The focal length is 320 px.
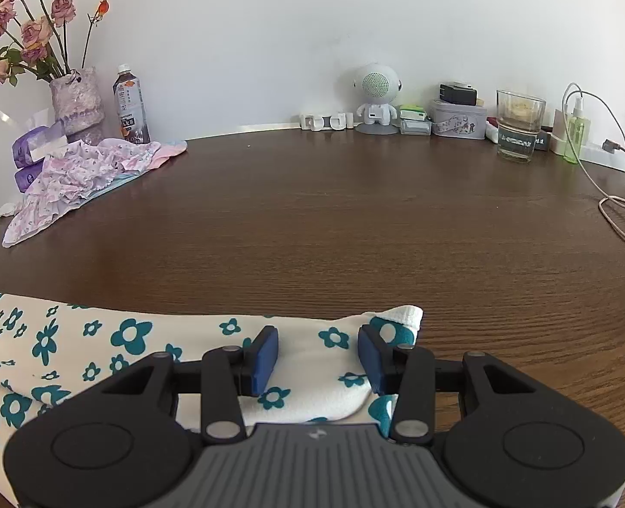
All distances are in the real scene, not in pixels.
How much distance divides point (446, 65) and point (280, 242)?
0.530m

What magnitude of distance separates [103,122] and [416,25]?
2.420 ft

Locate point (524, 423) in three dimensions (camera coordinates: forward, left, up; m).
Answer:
(0.049, -0.043, -0.035)

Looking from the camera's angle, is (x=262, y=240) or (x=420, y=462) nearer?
(x=420, y=462)

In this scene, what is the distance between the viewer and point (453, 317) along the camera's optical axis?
0.186m

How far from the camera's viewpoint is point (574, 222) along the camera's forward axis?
267 mm

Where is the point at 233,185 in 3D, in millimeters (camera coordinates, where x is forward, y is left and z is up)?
(387, 98, 85)

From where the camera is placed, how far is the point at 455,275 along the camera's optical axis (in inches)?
8.61

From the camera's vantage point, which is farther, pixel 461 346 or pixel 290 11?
pixel 290 11

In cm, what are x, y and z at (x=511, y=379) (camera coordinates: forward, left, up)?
(6.7, -5.1, -3.2)

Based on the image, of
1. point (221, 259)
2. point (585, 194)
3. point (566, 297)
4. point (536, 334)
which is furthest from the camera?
point (585, 194)

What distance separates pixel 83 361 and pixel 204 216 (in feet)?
0.662

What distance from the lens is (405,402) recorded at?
0.210 ft

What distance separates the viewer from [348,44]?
53.0 centimetres

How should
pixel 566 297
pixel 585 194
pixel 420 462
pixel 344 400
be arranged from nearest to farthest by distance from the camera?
pixel 420 462 → pixel 344 400 → pixel 566 297 → pixel 585 194

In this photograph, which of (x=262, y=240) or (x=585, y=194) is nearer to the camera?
(x=262, y=240)

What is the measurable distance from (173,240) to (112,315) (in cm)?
12.1

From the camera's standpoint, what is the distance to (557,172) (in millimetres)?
387

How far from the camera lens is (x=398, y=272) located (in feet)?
0.742

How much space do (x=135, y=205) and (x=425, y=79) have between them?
0.562 m

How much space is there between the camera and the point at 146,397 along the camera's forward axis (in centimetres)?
6.1

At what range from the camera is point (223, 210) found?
33.1cm

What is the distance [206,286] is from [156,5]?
2.242ft
